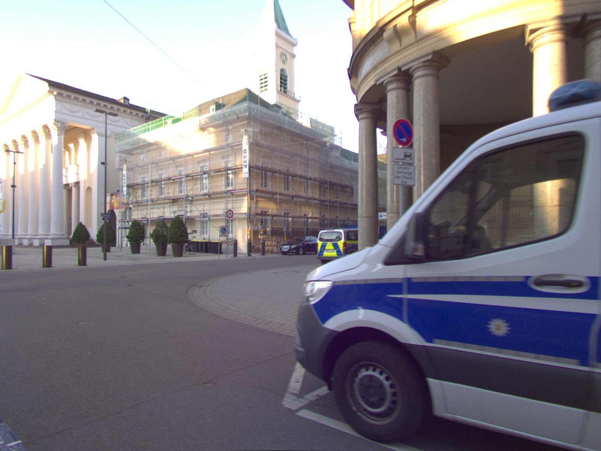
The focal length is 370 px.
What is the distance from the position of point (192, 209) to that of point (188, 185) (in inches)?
101

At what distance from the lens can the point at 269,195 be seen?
33.8m

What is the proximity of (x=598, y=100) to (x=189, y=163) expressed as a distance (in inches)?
1482

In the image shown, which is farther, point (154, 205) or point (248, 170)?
point (154, 205)

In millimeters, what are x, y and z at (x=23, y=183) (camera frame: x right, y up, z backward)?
(-39215, 5812, -50878)

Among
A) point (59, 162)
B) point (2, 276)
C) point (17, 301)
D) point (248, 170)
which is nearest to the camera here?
point (17, 301)

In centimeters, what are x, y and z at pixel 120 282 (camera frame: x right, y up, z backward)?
(-619, -190, -1256)

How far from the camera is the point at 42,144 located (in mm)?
46488

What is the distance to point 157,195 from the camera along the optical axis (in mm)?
40348

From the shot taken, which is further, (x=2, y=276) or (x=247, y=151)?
(x=247, y=151)

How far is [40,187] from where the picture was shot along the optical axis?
4927cm

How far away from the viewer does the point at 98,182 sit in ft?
158

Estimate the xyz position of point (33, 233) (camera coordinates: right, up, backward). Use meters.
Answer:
(-35.86, -1.12, -48.39)

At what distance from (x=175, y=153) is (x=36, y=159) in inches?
981

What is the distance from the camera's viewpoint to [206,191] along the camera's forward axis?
36.1 metres

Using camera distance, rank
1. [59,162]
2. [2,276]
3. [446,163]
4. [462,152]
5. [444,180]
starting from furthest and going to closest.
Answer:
[59,162] > [2,276] > [444,180] > [462,152] > [446,163]

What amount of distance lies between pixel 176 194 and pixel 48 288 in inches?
1133

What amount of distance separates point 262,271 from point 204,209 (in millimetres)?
20303

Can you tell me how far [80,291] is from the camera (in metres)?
10.5

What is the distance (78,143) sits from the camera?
51347 mm

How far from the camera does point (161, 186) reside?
134 feet

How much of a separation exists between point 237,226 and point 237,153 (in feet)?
20.7

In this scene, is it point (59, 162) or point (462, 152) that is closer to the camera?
point (462, 152)
